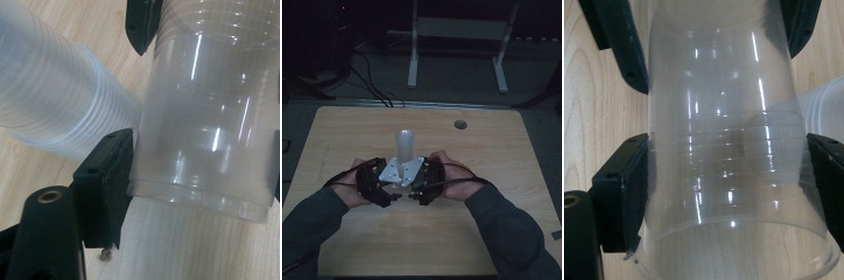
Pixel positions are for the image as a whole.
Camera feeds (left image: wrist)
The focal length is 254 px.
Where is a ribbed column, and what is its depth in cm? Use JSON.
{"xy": [20, 88], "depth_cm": 11.3}
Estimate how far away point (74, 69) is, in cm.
14.1
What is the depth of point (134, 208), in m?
0.210
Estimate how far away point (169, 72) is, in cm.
8.4
